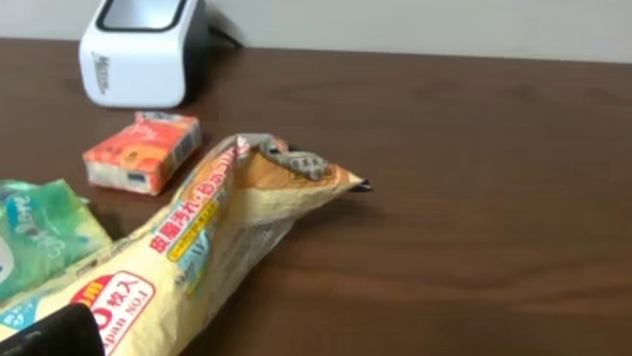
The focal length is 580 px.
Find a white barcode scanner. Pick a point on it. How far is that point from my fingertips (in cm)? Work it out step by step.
Where the fingertips would meet: pixel (383, 351), depth ≈ 9.5 cm
White barcode scanner: pixel (146, 29), depth ≈ 48.5 cm
Forward = object depth - fingertip depth = 48.5 - 9.5 = 39.0 cm
Right of the fingertips ≈ -20.0 cm
Down from the fingertips ≈ -12.8 cm
Total distance = sqrt(forward^2 + right^2 + down^2) = sqrt(39.0^2 + (-20.0)^2 + (-12.8)^2) = 45.7 cm
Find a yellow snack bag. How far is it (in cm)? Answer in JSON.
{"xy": [153, 287], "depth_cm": 23.3}
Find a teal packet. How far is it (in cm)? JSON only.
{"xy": [8, 242], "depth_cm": 28.5}
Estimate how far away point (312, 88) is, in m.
0.536
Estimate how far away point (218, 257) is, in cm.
27.8
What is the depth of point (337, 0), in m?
0.588
